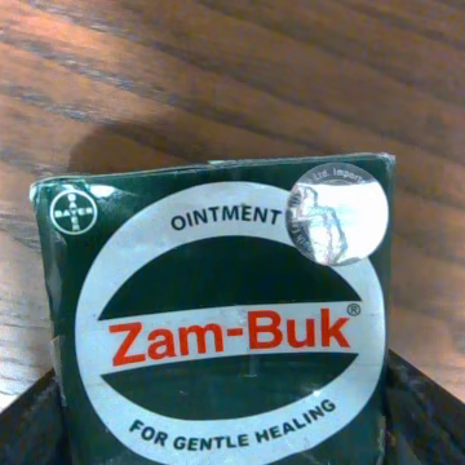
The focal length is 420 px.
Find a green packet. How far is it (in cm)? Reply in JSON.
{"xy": [217, 258], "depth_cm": 6.9}
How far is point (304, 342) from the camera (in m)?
0.070
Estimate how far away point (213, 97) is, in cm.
9.4
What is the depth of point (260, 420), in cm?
7.0
